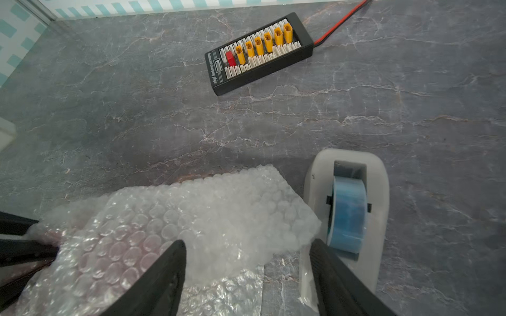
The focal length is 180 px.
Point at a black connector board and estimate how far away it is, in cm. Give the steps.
Pixel: (276, 45)
Endpoints: (209, 77), (307, 31)
Size in the image = √((307 - 209)² + (77 - 31)²) = 108 px
Actual size ≈ 14.3 cm
Depth = focal length × actual size / size in the image = 180 × 14.3 / 108 = 23.8 cm
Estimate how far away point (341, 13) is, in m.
0.26
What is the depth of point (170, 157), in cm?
24.3
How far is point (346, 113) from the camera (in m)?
0.20
